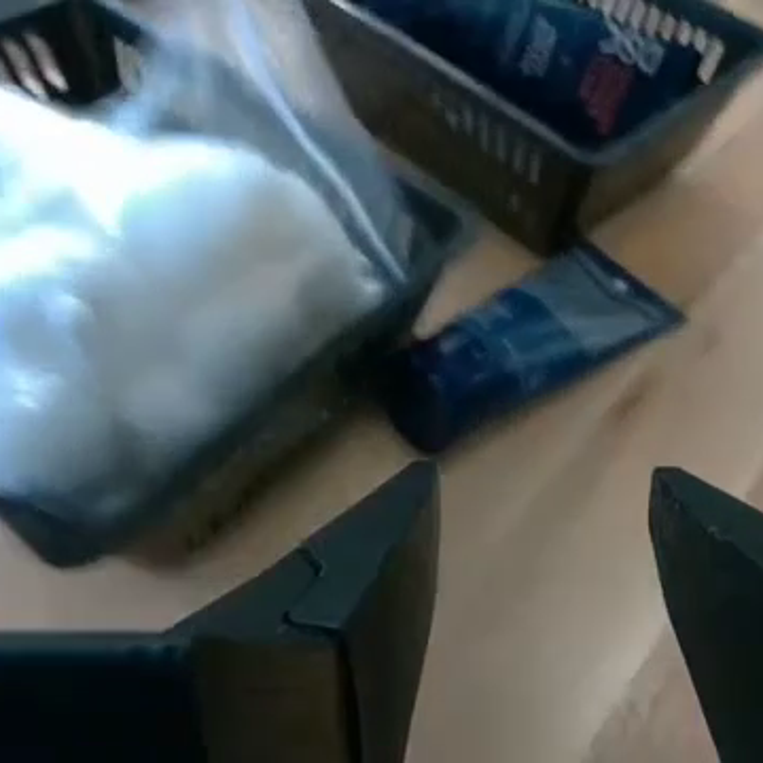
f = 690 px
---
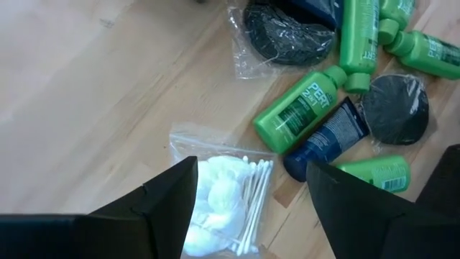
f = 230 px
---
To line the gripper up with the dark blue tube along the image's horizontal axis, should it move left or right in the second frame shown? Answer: right
